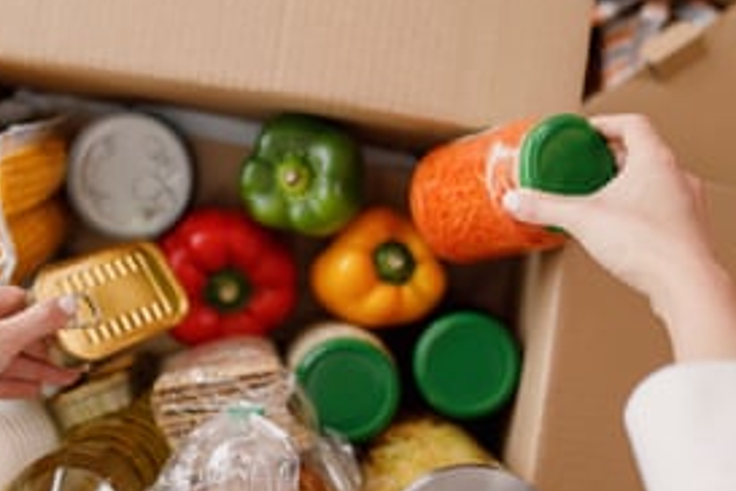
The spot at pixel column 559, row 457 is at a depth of 851 millimetres.
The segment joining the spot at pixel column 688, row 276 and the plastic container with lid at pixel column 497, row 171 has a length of 153 millimetres.
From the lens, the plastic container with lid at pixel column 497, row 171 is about 788 millimetres away.
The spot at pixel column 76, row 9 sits 822 millimetres from the camera.
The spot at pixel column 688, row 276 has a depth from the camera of 669 millimetres.
